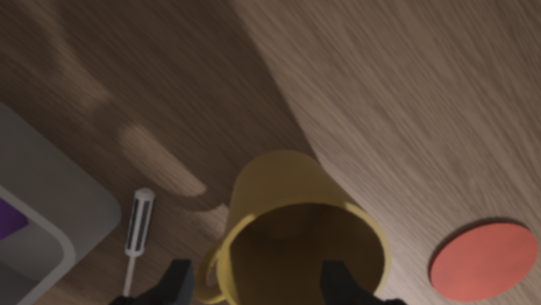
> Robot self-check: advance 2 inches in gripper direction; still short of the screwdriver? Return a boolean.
true
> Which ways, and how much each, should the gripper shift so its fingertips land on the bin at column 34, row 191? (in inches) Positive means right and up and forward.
[-5.7, 1.1, 1.5]
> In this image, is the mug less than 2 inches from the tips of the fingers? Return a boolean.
false
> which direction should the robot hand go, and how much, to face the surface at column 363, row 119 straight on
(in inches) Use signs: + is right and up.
[3.1, 2.7]
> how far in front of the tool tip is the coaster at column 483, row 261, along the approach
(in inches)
3.1
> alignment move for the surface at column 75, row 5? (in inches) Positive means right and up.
[-4.7, 5.5]
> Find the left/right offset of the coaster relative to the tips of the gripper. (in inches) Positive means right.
8.4
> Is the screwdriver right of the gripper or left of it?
left
